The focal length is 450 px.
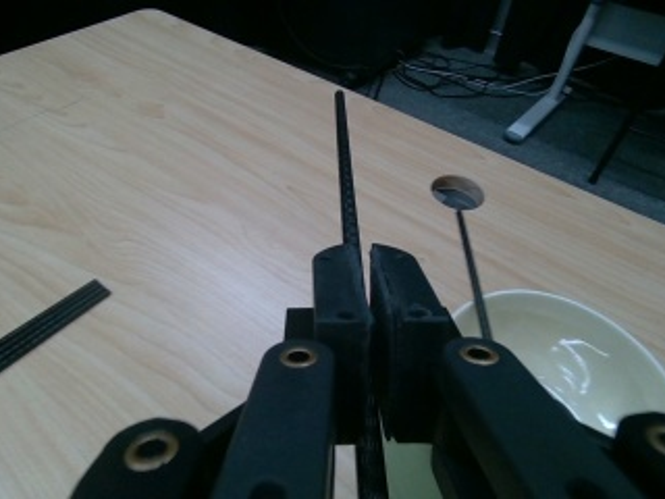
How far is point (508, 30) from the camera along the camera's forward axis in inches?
74.18

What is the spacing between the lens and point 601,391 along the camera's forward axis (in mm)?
253

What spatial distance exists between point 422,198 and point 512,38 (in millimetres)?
1827

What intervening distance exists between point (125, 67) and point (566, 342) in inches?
21.40

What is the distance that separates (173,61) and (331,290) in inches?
22.10

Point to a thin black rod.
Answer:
(346,169)

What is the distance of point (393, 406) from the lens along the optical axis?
0.078 metres

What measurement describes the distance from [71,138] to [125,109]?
0.219 ft

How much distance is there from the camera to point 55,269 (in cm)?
33.0

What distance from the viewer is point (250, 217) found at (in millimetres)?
381

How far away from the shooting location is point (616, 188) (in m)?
1.479

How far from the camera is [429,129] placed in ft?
1.603

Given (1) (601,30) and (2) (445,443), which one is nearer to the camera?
(2) (445,443)

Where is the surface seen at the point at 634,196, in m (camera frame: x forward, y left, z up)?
(1.459, -0.966, 0.170)

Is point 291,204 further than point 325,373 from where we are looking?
Yes

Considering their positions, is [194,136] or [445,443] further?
[194,136]

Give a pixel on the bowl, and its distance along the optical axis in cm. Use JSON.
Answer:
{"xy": [570, 360], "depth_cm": 26.2}

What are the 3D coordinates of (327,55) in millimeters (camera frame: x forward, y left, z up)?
(1670, 20, 720)

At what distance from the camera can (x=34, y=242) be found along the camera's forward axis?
345 mm
